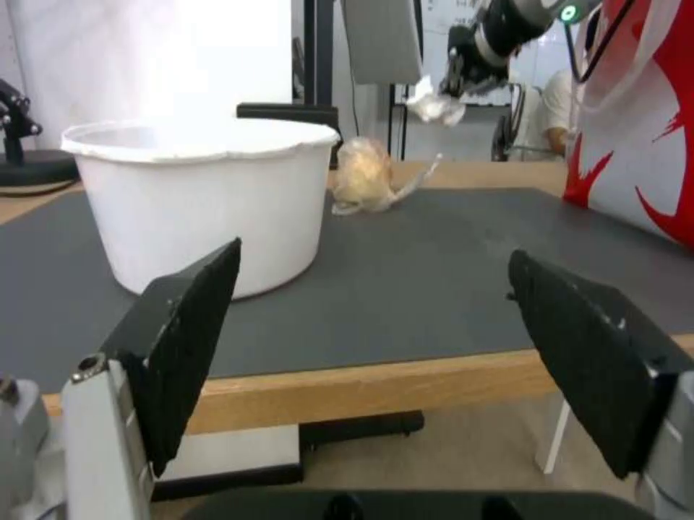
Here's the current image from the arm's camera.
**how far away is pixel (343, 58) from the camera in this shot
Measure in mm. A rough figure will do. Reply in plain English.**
Around 2858 mm.

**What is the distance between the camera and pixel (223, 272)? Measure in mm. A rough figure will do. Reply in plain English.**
Maybe 116 mm.

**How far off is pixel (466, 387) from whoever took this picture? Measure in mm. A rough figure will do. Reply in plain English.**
It's 248 mm away.

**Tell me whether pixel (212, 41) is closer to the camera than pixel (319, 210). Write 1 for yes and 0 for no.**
0

